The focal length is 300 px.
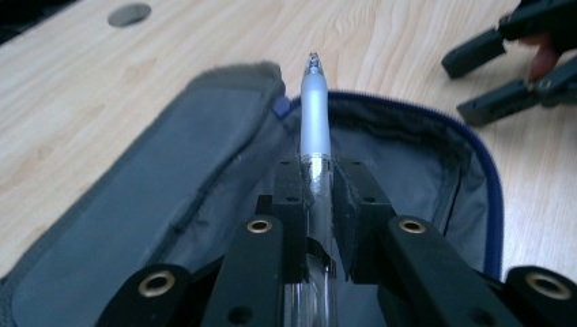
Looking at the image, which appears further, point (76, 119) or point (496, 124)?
point (76, 119)

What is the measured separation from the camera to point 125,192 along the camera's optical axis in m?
0.182

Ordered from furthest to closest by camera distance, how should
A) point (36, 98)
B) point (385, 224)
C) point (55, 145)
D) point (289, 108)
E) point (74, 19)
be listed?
point (74, 19) → point (36, 98) → point (55, 145) → point (289, 108) → point (385, 224)

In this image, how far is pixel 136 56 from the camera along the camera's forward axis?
0.293m

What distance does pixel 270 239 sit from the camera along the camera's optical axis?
0.221ft

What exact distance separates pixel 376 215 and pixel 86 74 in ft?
1.042

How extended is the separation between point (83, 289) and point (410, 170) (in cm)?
19.1

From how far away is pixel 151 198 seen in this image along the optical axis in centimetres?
17.0

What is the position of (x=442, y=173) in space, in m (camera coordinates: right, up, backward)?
(0.093, -0.006, -0.177)

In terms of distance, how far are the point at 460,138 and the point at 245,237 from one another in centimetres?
13.4

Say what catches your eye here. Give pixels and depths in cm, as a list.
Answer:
- pencil case (408, 157): 18.7 cm
- pen (315, 102): 13.0 cm

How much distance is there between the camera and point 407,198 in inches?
6.85

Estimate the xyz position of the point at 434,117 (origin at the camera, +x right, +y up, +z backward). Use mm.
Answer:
(79, 25, -159)

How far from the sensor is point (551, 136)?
0.669ft

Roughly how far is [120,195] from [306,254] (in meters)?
0.145

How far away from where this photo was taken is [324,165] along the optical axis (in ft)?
0.350

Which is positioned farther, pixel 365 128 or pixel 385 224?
pixel 365 128

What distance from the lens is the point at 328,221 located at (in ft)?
0.307
